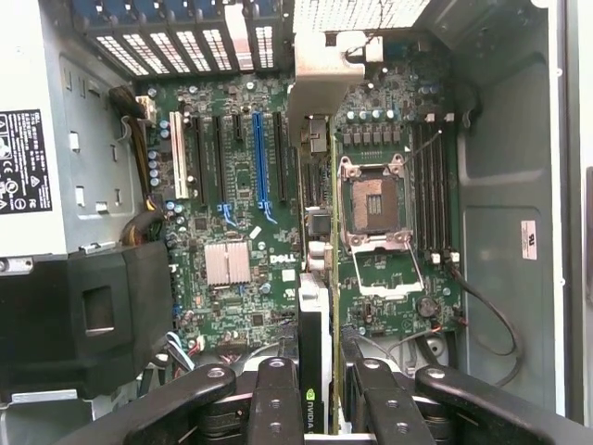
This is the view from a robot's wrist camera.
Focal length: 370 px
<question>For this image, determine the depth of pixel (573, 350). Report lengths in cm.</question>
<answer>Close to 24.6 cm.</answer>
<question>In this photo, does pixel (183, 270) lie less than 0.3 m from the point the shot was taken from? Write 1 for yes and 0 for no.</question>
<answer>0</answer>
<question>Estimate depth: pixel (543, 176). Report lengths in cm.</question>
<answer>Roughly 26.2 cm from the viewpoint.</answer>
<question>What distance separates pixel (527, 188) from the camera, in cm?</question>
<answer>Around 28.1 cm.</answer>
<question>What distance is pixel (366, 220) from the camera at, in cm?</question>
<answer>I'd estimate 38.3 cm.</answer>
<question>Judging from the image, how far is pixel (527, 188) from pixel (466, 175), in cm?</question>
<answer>About 9.9 cm apart.</answer>
